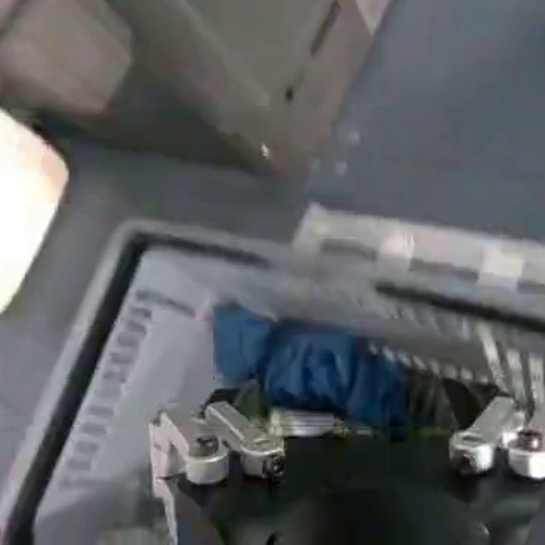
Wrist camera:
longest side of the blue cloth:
8.3 in
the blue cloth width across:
3.2 in
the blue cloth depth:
18.3 in
